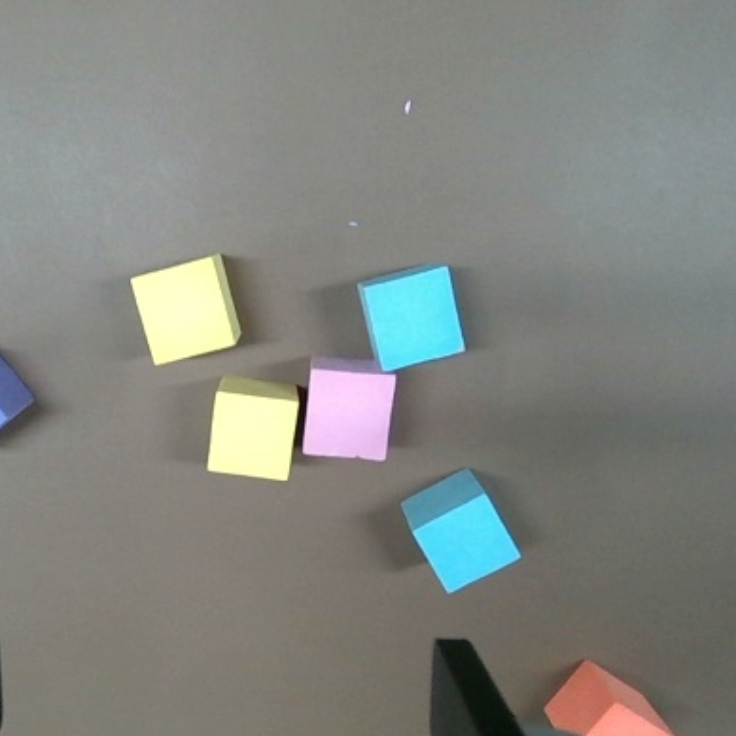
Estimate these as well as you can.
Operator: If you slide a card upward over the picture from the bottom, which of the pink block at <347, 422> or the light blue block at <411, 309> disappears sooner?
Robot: the pink block
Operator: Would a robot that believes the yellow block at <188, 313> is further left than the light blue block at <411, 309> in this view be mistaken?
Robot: no
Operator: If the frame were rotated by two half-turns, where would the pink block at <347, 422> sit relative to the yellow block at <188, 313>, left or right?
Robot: right
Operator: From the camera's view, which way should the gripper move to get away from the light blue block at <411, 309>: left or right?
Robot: left
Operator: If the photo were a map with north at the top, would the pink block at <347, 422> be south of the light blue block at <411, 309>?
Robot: yes
